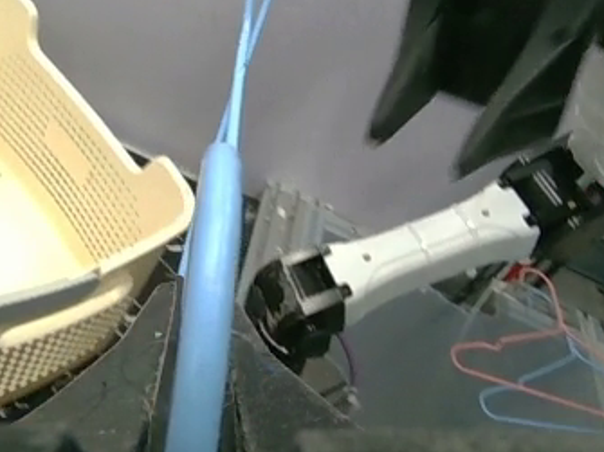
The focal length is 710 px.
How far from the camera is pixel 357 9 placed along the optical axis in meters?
0.78

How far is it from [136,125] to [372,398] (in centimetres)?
45.2

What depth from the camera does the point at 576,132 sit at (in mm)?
615

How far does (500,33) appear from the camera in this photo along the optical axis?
393 millimetres

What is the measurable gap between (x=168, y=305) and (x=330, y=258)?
534 mm

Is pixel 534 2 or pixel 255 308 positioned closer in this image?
pixel 534 2

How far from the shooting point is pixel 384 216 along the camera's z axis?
96.9 centimetres

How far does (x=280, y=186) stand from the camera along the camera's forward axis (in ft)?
3.12

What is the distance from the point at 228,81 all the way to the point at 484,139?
541 millimetres

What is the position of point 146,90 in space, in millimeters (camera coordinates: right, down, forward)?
(-196, -171, 876)

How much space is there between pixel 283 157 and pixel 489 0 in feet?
1.80

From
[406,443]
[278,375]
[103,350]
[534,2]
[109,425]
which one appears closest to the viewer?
[406,443]

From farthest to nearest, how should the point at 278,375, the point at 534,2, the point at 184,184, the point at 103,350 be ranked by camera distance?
1. the point at 103,350
2. the point at 184,184
3. the point at 534,2
4. the point at 278,375

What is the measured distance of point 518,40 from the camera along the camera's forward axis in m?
0.39

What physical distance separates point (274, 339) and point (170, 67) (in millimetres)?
381

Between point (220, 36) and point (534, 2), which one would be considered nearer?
point (534, 2)

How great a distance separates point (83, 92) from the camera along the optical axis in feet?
2.91

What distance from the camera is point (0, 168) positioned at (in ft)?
2.41

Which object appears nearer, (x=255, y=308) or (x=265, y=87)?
(x=255, y=308)

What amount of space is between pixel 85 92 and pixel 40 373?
1.451ft

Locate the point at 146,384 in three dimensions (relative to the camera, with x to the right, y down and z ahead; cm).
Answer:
(-2.0, 2.1, 9.1)

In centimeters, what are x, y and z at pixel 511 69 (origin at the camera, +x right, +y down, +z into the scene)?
(11.3, -8.6, 40.1)

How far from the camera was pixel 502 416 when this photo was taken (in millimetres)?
866
